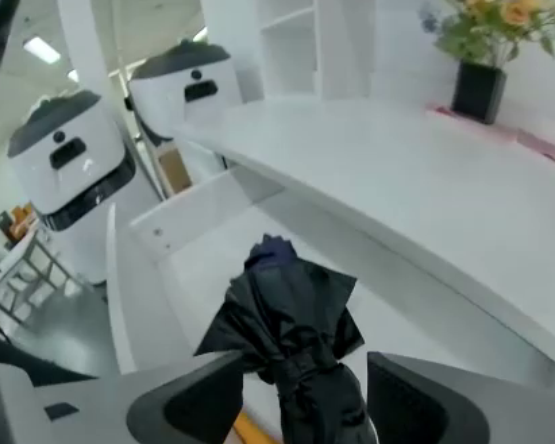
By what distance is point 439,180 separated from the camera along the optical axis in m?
0.194

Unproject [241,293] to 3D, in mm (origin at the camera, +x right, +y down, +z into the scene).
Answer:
(-35, 65, 182)

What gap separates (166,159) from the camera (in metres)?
0.771

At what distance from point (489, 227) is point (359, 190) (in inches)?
5.29

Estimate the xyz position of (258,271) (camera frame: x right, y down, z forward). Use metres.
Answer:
(-0.019, 0.048, 0.195)

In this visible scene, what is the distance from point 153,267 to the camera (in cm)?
32.8

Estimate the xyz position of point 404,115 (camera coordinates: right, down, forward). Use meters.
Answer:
(0.290, -0.266, 0.409)

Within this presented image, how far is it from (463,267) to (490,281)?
2.4 cm

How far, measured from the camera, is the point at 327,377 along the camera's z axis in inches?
5.24

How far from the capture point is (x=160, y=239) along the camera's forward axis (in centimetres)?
34.1

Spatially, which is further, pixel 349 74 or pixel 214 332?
pixel 349 74

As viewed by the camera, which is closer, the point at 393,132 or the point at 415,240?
the point at 415,240

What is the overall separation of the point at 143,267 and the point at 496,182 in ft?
1.689

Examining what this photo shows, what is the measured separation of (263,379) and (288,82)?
35.77 inches

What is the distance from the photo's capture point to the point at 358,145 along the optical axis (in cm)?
28.1

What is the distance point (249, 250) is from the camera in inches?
13.13

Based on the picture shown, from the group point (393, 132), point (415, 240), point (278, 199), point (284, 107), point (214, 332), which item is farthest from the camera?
point (284, 107)

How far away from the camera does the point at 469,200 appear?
162 millimetres

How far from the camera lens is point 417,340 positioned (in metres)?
0.176

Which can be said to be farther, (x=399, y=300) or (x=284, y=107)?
(x=284, y=107)

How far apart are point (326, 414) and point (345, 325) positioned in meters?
0.096

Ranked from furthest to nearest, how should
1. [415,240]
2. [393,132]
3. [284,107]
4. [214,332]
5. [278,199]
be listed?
1. [284,107]
2. [278,199]
3. [393,132]
4. [214,332]
5. [415,240]

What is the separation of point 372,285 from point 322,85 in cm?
55.0
